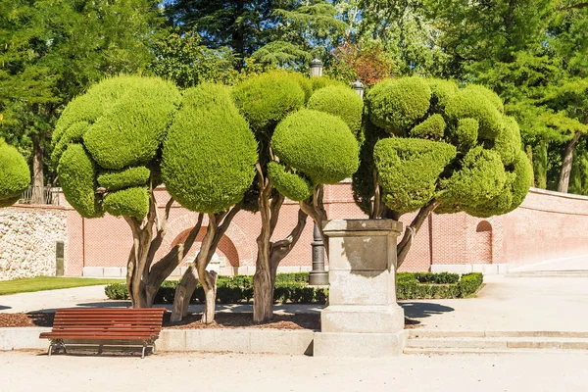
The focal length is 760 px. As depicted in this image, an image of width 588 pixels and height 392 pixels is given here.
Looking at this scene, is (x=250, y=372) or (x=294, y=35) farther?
(x=294, y=35)

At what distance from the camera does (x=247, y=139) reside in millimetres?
12406

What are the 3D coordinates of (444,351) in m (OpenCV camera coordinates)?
(2.39, 2.47, 12.05)

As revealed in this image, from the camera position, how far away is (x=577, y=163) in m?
38.3

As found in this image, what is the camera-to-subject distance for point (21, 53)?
29703mm

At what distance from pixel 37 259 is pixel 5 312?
48.1ft

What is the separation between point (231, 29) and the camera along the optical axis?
41125 millimetres

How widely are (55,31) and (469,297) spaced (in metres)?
23.7

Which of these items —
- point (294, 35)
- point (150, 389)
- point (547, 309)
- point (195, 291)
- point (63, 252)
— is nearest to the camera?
point (150, 389)

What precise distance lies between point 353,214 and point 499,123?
1730cm

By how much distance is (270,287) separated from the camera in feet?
46.5

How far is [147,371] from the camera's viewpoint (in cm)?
1096

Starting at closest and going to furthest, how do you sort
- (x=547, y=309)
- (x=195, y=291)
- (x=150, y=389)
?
(x=150, y=389) → (x=547, y=309) → (x=195, y=291)

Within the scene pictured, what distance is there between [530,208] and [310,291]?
52.3 feet

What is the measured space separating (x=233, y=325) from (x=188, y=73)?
22986 millimetres

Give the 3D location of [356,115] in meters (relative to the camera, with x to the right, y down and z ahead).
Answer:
(1.04, -1.35, 12.65)

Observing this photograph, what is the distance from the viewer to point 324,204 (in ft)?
99.2

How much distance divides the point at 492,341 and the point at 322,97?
190 inches

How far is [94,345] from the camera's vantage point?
41.7 ft

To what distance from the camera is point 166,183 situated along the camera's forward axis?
1228 centimetres

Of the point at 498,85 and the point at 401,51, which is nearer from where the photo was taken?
the point at 498,85

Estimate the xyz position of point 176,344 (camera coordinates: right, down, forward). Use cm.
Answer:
(-198, 251, 1281)
